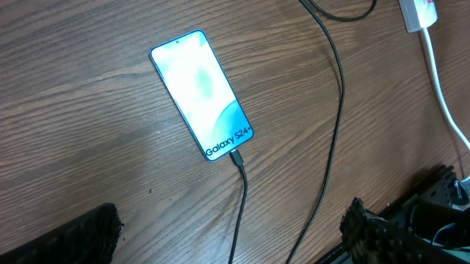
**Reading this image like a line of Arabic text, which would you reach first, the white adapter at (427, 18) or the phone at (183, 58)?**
the white adapter

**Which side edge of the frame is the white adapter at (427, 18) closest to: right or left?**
right

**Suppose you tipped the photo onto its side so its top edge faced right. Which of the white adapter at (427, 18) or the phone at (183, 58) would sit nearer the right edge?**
the white adapter

